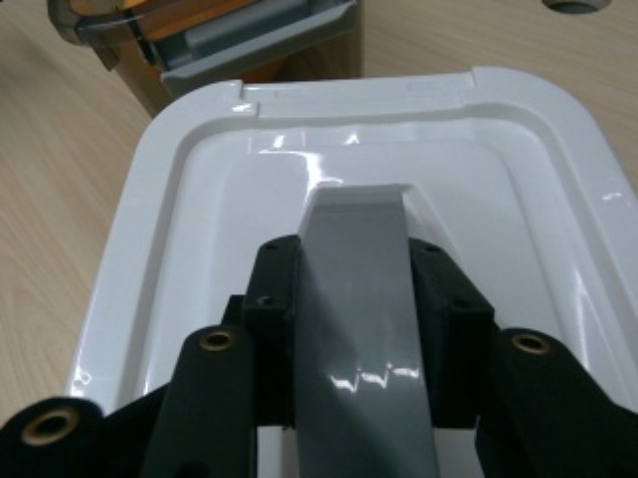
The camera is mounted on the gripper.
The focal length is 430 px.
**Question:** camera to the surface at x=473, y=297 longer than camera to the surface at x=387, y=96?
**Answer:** no

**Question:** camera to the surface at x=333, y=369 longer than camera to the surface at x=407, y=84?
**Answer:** no

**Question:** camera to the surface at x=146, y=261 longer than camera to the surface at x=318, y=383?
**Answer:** yes

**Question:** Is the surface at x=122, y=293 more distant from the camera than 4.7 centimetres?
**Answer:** yes

